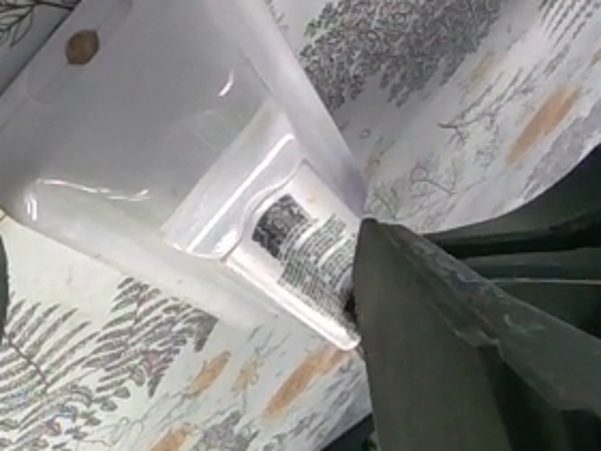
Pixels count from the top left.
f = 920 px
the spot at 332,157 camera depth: 18.0 centimetres
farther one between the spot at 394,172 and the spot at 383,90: the spot at 394,172
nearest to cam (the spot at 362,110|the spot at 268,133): the spot at 268,133
